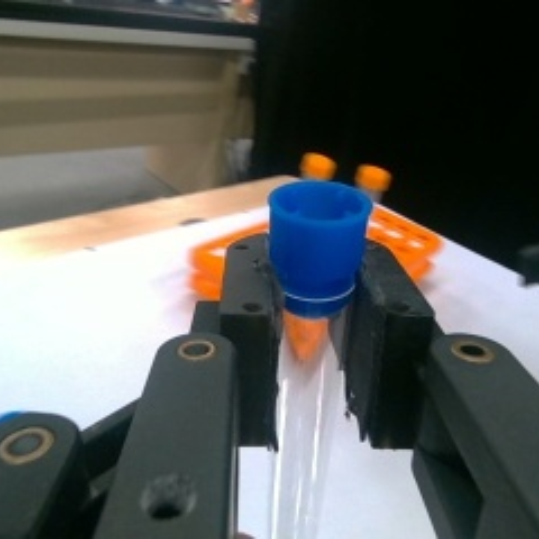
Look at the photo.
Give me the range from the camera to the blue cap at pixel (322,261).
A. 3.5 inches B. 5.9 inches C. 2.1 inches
A

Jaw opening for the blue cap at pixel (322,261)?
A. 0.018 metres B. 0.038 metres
A

